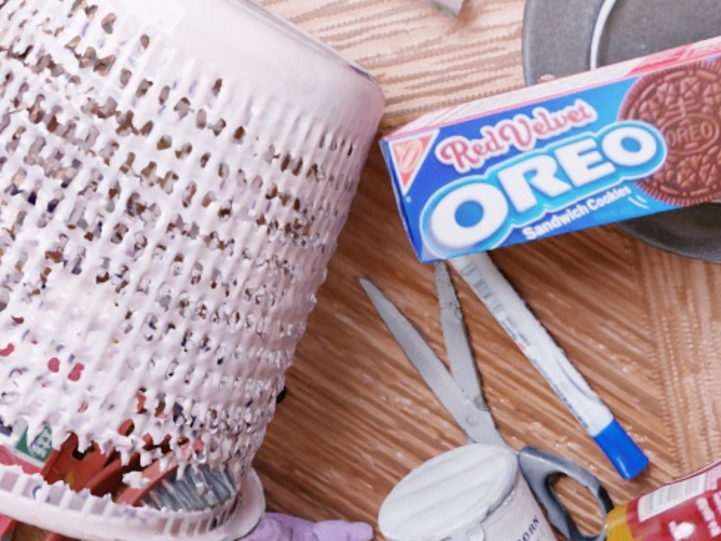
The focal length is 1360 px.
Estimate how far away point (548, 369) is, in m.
0.62
